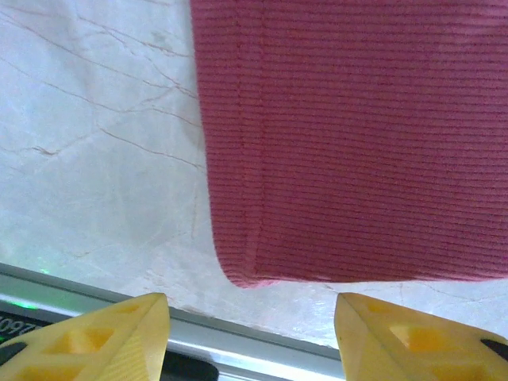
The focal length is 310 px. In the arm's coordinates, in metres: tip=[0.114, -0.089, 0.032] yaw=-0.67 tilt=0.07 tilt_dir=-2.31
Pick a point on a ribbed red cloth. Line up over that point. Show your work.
Ribbed red cloth: at (355, 115)
Spot straight below the gripper: (251, 278)
Gap right in the image: about 0.026 m
Gap up in the image: about 0.054 m
Image right, in the arm's axes = (cos(yaw), sin(yaw)) = (cos(-0.67), sin(-0.67)) = (0.784, -0.621)
Image up, in the arm's axes = (-sin(yaw), cos(yaw)) = (0.621, 0.784)
Move = gap right * image right + gap up * image up = 0.026 * (0.784, -0.621) + 0.054 * (0.621, 0.784) = (0.054, 0.026) m
Target = tip + move = (0.114, -0.089) + (0.054, 0.026) = (0.168, -0.063) m
Length of the move = sqrt(0.054^2 + 0.026^2) = 0.060 m
Lined up to begin with (within 0.02 m)? 0.060 >= 0.02, so no
